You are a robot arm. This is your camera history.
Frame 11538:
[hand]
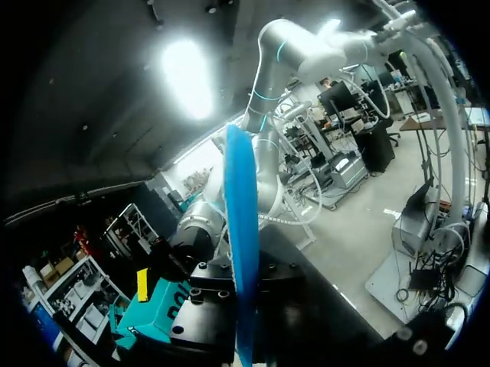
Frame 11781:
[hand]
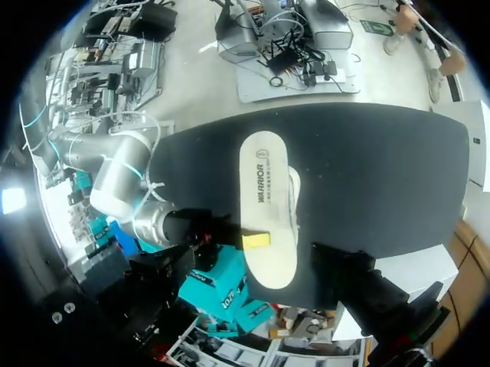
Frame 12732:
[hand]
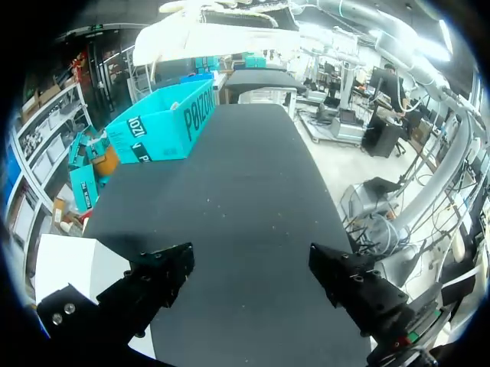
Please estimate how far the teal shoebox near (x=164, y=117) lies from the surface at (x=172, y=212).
Roughly 0.231 metres.
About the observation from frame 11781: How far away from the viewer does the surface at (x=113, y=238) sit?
Roughly 1.020 metres.
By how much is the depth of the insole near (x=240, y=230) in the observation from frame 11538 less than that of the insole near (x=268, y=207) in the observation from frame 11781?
0.153 metres.
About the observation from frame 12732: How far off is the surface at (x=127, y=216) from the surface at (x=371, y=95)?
Roughly 2.476 metres.
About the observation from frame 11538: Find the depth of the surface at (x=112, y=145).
Roughly 2.506 metres.
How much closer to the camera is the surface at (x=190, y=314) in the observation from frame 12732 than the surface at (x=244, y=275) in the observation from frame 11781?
0.308 metres.
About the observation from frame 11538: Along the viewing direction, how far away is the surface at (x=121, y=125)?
Roughly 2.265 metres.
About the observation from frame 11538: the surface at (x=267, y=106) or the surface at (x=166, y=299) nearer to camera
The surface at (x=166, y=299).
